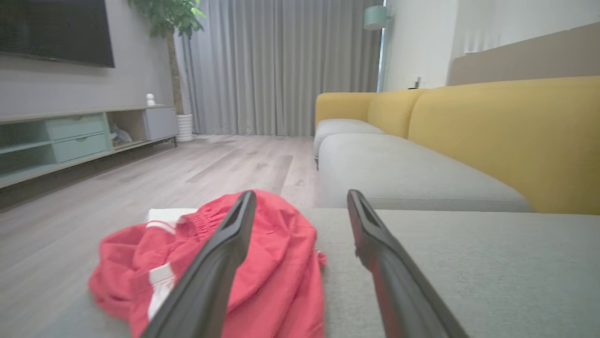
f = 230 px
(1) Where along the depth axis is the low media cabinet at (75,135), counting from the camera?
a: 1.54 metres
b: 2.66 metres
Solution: a
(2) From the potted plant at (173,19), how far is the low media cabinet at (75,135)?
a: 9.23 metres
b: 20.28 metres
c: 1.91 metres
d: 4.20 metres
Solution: c
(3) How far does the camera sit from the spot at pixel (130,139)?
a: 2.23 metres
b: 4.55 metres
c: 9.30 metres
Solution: a
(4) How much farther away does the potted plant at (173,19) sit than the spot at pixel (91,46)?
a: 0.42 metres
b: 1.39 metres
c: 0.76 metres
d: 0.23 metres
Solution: c
